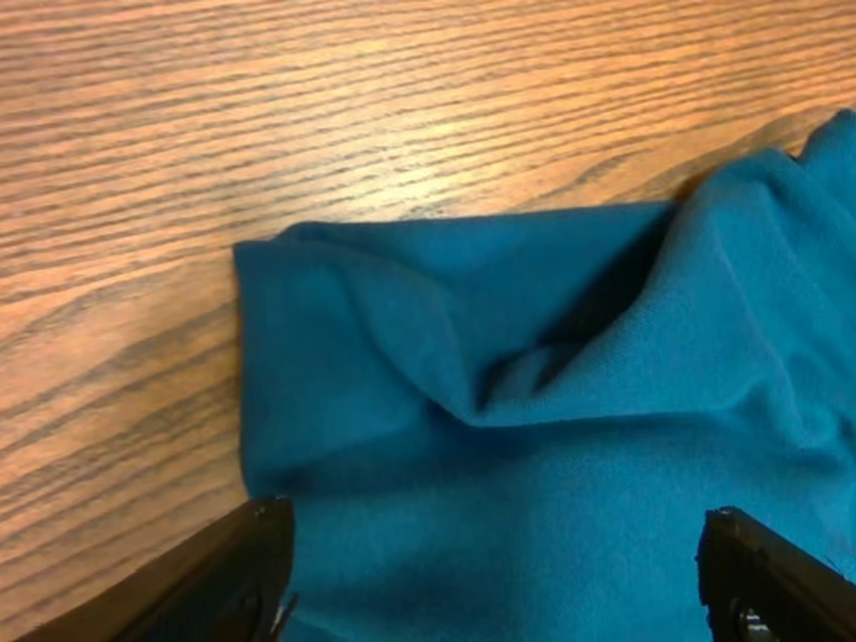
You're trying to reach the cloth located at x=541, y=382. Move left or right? For the cloth located at x=541, y=382, it's right.
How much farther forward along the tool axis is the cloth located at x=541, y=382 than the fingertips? Around 83 millimetres to go.
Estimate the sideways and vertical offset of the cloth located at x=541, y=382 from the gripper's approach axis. You'd move 13 millimetres right and 24 millimetres down.
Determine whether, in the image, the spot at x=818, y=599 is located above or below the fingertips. In the image, the spot at x=818, y=599 is below the fingertips.
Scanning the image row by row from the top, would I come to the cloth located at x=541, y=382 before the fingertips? Yes.
